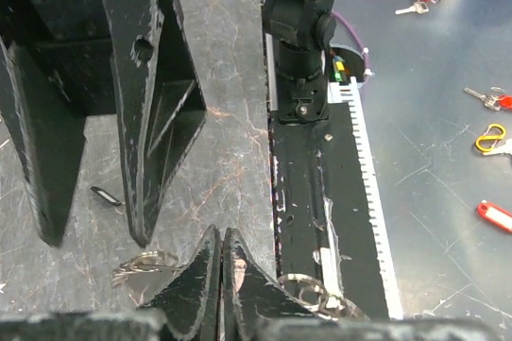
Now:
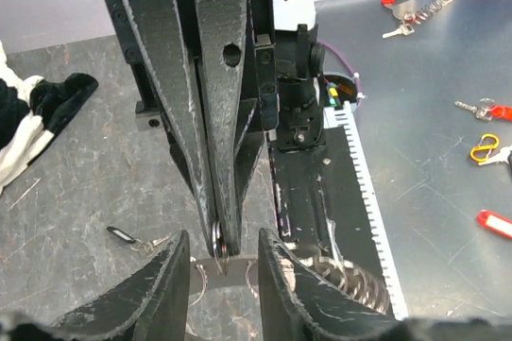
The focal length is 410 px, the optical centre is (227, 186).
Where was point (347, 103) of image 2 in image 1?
[353, 79]
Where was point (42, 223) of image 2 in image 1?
[20, 177]
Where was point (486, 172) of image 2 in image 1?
[489, 163]
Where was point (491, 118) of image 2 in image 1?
[500, 108]
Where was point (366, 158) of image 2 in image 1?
[369, 137]
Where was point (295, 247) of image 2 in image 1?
[289, 223]
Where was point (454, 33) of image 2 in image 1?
[469, 17]
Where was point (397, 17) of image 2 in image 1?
out of view
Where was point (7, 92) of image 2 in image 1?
out of view
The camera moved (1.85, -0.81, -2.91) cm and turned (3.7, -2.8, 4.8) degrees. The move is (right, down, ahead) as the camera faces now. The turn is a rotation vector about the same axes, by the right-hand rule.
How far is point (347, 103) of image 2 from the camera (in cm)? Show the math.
Match in image 1: (353, 79)
Lens distortion: small
Corrected for the turn = (353, 79) rotated by (-3.7, 2.8, -4.8) degrees = (365, 94)
Disparity in x = 365 − 347 = 18 px
Pixels from centre = 365 − 227 = 138 px
Depth = (focal length × move right − pixels from centre × move ahead) / disparity = (410 × 1.85 − 138 × (-2.91)) / 18 = (758.5 − (-401.58)) / 18 = 1160.08 / 18 = 64.4 cm
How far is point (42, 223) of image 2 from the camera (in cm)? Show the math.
Match in image 1: (20, 177)
Lens distortion: small
Corrected for the turn = (20, 177) rotated by (-3.7, 2.8, -4.8) degrees = (45, 220)
Disparity in x = 45 − 42 = 3 px, too small to triangulate
Depth ≈ 60.6 cm
